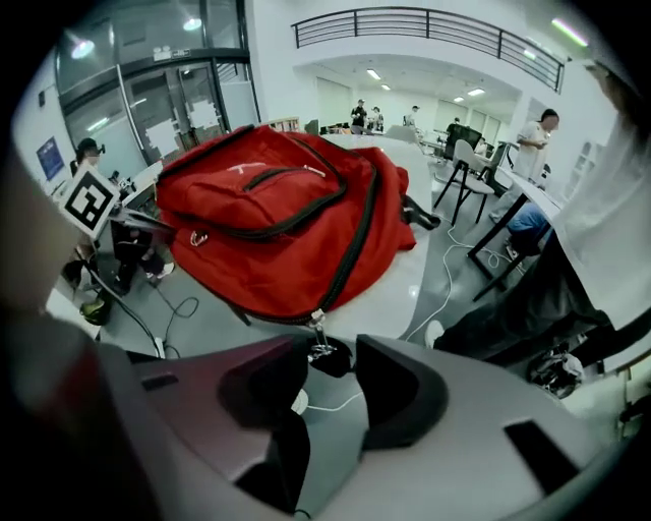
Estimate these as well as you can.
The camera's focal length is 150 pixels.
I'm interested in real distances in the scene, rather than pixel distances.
Determine the distance from the spot at (267,188) to the spot at (190,272).
6.3 in.

Where along the depth axis is the spot at (222,289), counting from the camera?
6.3 in.

Give the 3D distance separating the spot at (215,336) and the spot at (222,289).
38.6 in.

What's the camera depth reading for the spot at (400,244)?
7.0 in.

Compute the depth of the spot at (307,162) in camera coordinates.
9.7 in.

